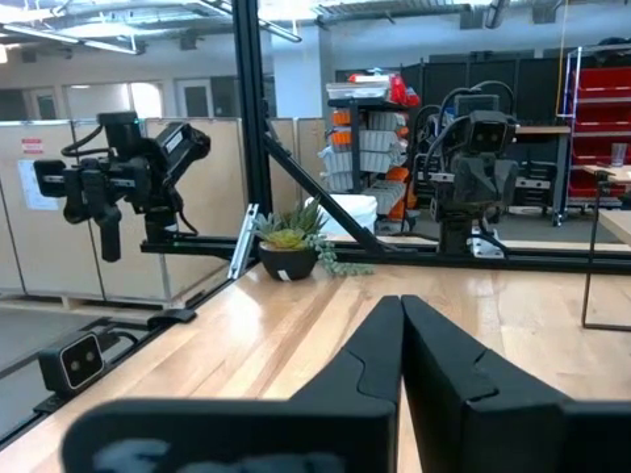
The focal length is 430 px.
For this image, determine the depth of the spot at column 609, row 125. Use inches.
141.7 inches
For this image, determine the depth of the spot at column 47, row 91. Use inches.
210.4 inches
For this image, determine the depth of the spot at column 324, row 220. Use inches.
31.5 inches
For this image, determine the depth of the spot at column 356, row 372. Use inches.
2.6 inches
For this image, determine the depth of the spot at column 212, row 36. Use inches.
188.3 inches
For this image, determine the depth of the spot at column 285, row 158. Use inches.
30.1 inches
